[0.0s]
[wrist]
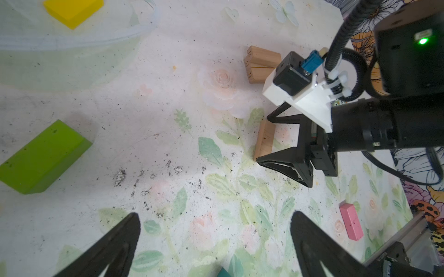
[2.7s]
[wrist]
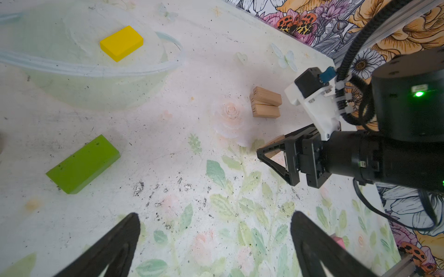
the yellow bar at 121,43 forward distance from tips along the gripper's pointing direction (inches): 8.9
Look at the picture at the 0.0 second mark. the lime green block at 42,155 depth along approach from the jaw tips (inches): 2.4
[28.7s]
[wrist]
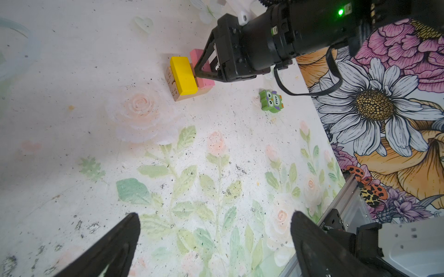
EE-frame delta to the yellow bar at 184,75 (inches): left: 2.0, up: 2.0, forward: 8.5
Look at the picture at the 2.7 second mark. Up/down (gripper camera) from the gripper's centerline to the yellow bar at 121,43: up
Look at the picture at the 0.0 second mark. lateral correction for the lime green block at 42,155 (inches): left: 6.2
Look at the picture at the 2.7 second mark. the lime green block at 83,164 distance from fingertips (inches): 6.7
